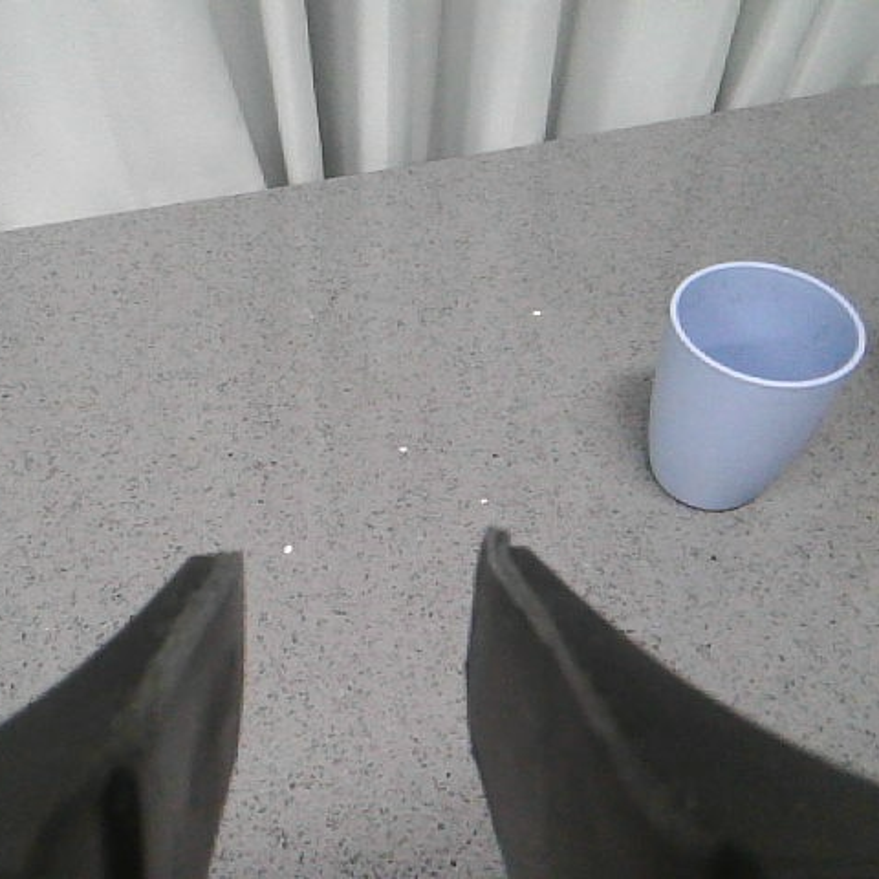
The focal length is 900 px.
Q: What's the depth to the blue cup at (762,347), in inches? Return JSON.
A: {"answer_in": 17.0}
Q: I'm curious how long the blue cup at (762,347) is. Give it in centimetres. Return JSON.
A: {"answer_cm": 11.7}
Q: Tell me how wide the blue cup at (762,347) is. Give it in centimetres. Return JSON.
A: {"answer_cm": 7.6}
